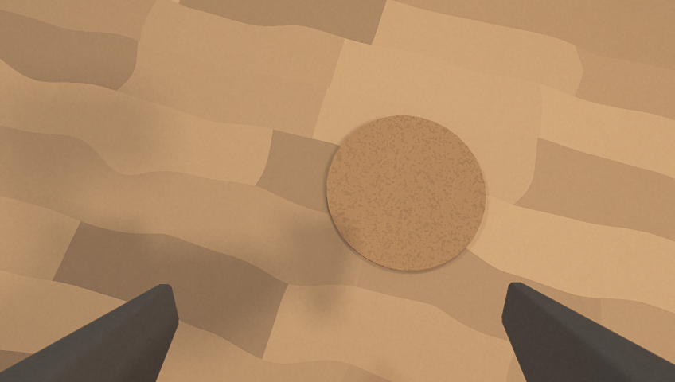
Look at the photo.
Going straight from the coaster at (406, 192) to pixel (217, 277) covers 12 cm.
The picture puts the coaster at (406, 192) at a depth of 21 cm.
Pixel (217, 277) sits 20 cm from the camera.
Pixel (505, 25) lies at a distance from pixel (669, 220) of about 16 cm.
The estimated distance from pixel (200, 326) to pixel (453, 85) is 21 cm.
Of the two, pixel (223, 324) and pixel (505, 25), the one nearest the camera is pixel (223, 324).
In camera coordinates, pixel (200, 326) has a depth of 19 cm.
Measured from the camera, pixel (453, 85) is 23 cm away.
